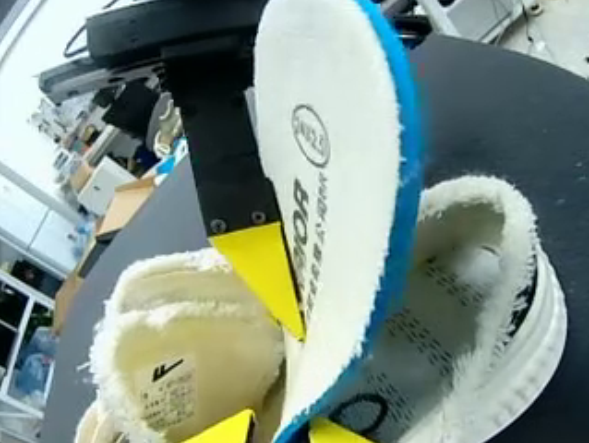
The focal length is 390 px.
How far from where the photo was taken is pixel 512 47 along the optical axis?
1.41m

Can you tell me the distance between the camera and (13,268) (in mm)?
3199

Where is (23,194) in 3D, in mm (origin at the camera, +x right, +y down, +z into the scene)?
(-3130, -419, 3750)

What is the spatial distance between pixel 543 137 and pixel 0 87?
542.9cm

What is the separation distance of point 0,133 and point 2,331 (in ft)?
9.25

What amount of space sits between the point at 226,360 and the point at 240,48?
107mm

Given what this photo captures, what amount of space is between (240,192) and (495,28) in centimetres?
177.2

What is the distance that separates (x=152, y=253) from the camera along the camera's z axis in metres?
0.44

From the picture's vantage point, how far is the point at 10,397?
211.1cm

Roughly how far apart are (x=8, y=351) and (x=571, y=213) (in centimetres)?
352.2

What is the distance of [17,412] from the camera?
7.313 feet

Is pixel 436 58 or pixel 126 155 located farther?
pixel 126 155

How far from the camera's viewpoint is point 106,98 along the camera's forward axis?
9.795ft

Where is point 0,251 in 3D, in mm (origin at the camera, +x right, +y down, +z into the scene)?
(-2971, 203, 3146)

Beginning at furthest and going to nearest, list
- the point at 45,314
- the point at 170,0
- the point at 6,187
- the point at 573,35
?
the point at 6,187
the point at 45,314
the point at 573,35
the point at 170,0

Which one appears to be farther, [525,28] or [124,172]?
[124,172]

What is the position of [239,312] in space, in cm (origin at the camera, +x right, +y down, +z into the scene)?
(-1.9, 3.1, 13.0)

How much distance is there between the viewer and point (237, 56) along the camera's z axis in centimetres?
11.4

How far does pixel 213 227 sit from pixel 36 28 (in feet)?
16.79

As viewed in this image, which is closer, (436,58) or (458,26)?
(436,58)

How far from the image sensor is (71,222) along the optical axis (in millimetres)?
4088

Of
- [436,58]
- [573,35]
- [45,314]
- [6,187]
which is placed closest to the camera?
[436,58]

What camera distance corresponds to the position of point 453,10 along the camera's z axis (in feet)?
4.30
